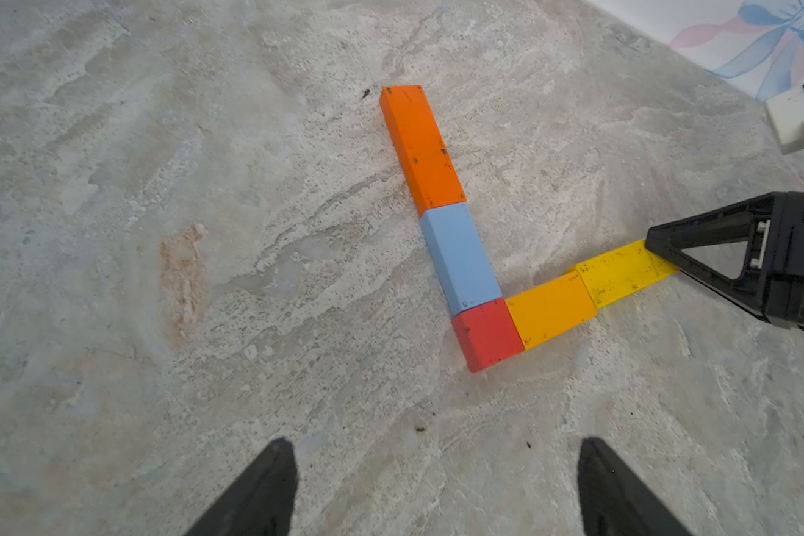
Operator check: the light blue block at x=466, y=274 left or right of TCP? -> Right, I think.
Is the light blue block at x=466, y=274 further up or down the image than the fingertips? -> The light blue block at x=466, y=274 is further up in the image.
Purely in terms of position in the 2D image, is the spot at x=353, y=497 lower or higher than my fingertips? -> In the 2D image, the spot at x=353, y=497 appears lower than the fingertips.
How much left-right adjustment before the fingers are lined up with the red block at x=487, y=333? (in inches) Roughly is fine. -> 1 in to the right to line up with the red block at x=487, y=333.
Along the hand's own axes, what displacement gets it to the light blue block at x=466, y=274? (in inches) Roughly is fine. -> Measured from the fingertips in gripper coordinates, the light blue block at x=466, y=274 lies 1 in to the right, 2 in down and 5 in forward.
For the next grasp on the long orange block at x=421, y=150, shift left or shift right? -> It's left for the long orange block at x=421, y=150.
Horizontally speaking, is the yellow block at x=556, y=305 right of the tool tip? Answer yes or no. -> Yes.
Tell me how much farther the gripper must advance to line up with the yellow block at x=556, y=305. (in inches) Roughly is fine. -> That'd be 5 in.
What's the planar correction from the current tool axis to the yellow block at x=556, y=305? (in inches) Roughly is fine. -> The in-plane displacement from the gripper axis to the yellow block at x=556, y=305 amounts to 3 in to the right and 3 in down.
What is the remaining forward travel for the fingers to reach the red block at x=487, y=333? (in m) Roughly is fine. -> I'd say 0.11 m.
